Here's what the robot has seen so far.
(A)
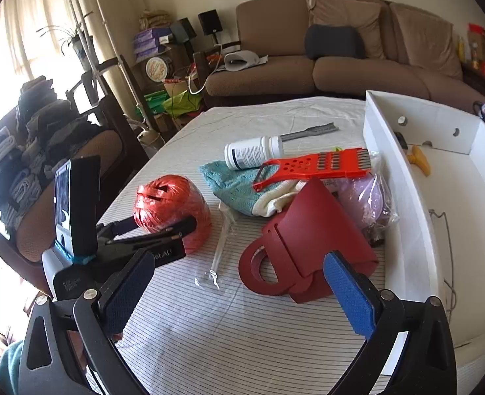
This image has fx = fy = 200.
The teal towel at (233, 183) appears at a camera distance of 29.1 cm.
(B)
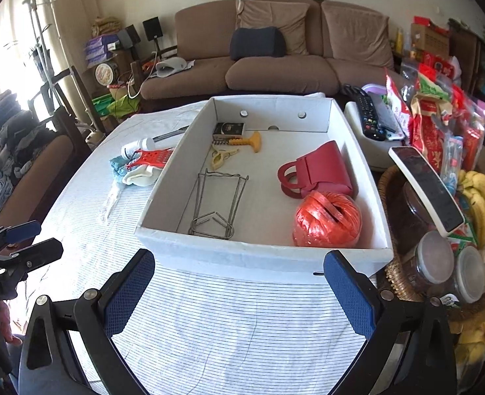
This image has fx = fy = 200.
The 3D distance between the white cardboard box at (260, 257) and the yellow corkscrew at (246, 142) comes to 34.0 cm.
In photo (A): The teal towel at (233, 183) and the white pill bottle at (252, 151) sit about 6.3 cm from each other.
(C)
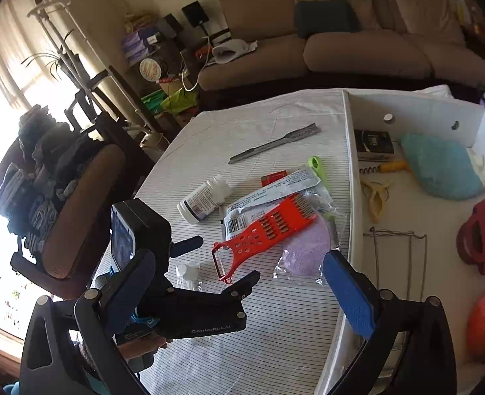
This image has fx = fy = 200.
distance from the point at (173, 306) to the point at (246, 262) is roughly 15.1 cm
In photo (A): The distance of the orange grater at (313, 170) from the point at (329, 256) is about 14.4 cm.
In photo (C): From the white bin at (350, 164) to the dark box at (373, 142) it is 14.8 cm.
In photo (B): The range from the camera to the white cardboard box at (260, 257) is 20.5 cm.
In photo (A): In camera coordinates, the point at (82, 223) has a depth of 11.6 cm.
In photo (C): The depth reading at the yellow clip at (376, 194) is 24.5 cm.
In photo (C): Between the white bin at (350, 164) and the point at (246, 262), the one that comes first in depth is the white bin at (350, 164).
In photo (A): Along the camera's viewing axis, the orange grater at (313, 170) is 22.9 cm out.
